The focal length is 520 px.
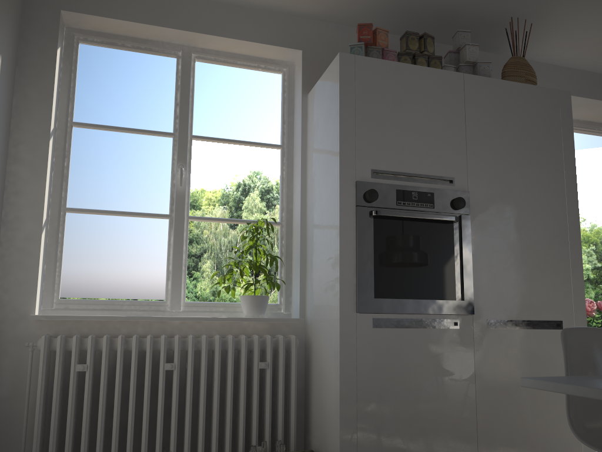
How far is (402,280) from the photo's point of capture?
7.98 ft

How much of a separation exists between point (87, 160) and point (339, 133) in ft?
4.45

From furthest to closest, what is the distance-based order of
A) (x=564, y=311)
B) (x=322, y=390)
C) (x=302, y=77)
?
1. (x=302, y=77)
2. (x=564, y=311)
3. (x=322, y=390)

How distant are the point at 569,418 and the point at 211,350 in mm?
1569

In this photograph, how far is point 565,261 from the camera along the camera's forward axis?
8.94 ft

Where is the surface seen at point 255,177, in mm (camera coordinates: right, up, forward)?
(-1091, 1650, 12477)

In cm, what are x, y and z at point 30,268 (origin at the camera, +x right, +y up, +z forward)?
(-127, -10, 244)

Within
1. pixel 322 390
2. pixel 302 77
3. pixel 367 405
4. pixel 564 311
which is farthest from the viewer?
pixel 302 77

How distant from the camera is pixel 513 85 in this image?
9.13 feet

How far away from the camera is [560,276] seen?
2702 mm

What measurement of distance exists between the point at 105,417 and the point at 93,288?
2.17 feet

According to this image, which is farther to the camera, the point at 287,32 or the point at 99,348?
the point at 287,32

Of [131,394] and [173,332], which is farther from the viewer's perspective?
[173,332]

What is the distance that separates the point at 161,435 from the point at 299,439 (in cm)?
72

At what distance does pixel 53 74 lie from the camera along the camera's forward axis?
2.60 meters

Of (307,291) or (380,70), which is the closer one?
(380,70)

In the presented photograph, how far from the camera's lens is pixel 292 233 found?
3.01 meters

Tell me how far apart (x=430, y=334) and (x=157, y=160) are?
5.61 ft

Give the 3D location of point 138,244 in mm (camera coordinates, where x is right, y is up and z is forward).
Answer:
(-869, 10, 2786)

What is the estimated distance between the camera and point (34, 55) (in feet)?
8.47

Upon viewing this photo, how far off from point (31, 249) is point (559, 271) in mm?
2630

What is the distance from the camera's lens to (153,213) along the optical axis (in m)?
2.82

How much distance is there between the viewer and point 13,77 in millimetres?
2504
